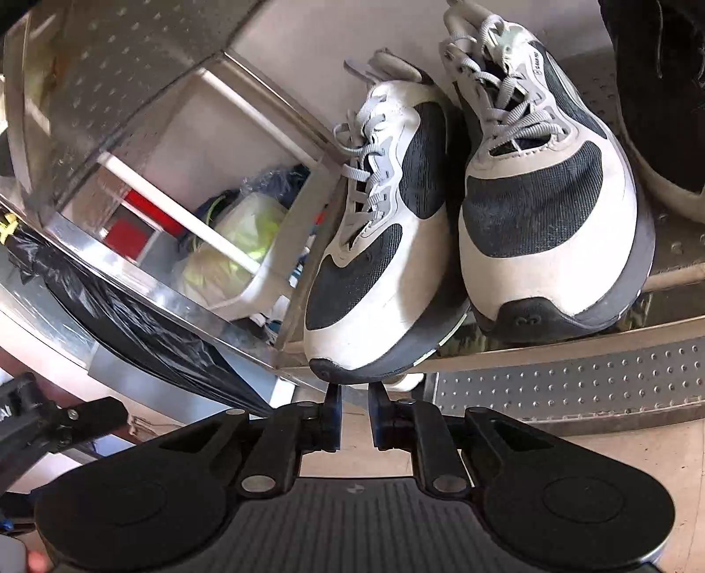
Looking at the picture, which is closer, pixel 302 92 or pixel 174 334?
pixel 302 92

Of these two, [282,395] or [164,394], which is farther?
[282,395]

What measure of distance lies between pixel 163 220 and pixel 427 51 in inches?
23.52

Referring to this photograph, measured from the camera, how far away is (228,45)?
26.4cm

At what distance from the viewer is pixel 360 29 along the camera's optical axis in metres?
0.238

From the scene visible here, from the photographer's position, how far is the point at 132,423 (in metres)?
0.686

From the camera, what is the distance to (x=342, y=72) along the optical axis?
0.945ft

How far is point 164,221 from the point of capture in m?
0.585

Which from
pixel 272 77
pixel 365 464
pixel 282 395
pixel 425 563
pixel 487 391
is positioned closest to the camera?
pixel 425 563

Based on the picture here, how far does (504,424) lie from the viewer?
0.248 ft

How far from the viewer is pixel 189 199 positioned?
524 millimetres

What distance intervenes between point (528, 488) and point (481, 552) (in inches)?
0.74

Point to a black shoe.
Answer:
(656, 88)

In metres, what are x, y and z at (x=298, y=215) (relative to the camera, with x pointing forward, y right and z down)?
(0.372, -0.074, -0.105)

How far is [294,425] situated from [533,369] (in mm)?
372

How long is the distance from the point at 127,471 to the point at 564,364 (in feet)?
1.362

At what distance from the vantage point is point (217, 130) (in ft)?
1.236

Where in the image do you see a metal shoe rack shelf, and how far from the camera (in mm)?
(573,388), 311 mm

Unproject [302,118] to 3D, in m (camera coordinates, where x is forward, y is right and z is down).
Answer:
(0.352, -0.071, -0.229)
